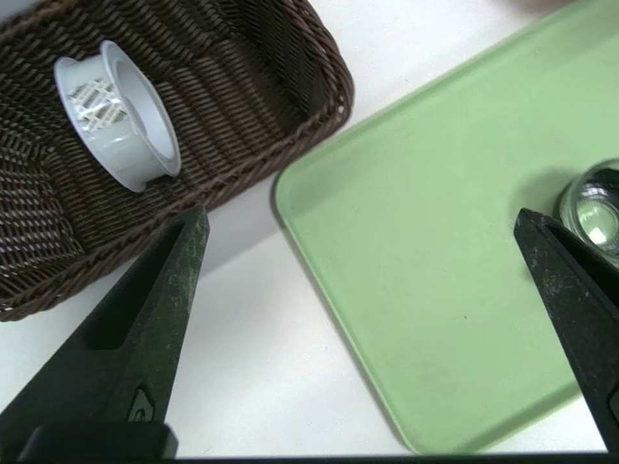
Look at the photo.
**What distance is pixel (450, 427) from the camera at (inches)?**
12.1

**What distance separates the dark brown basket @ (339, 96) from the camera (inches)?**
10.5

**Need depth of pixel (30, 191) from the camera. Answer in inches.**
14.6

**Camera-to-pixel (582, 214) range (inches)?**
12.4

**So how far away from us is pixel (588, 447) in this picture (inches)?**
11.4

